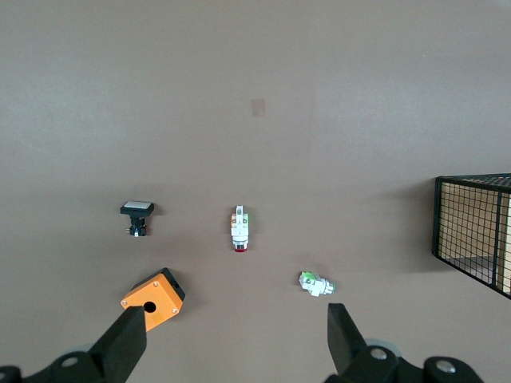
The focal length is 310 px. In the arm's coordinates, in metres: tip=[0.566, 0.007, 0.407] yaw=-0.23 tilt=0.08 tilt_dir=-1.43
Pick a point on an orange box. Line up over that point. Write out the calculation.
Orange box: pixel (158, 293)
Going straight down, the gripper lands at: (246, 192)
Offset right in the image: about -0.154 m
Offset up in the image: about -0.161 m
Image right, in the arm's axes = (cos(yaw), sin(yaw)) = (cos(-0.23), sin(-0.23)) = (0.974, -0.228)
Image up, in the arm's axes = (-sin(yaw), cos(yaw)) = (0.228, 0.974)
Move = offset right * image right + offset up * image up = -0.154 * (0.974, -0.228) + (-0.161) * (0.228, 0.974) = (-0.187, -0.122) m
New position = tip + move = (0.566, 0.007) + (-0.187, -0.122) = (0.379, -0.115) m
Length of the move = sqrt((-0.187)^2 + (-0.122)^2) = 0.223 m
Lined up before the move (within 0.02 m)? 0.223 >= 0.02, so no
